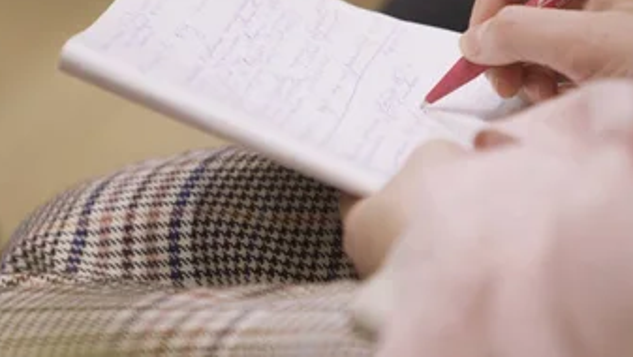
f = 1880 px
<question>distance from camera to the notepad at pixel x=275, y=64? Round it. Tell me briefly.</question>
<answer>Estimated at 72 cm.</answer>
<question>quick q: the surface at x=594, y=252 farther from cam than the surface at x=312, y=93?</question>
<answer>no</answer>
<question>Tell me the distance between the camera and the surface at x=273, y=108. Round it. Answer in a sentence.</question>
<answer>The surface at x=273, y=108 sits about 70 cm away.</answer>
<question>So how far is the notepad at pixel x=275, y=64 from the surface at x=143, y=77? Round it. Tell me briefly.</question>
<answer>Best guess: 7 cm.</answer>
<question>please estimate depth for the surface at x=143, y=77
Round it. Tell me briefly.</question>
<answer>67 cm or so.</answer>
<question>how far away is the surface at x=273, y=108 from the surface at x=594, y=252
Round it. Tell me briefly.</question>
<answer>Best guess: 19 cm.</answer>
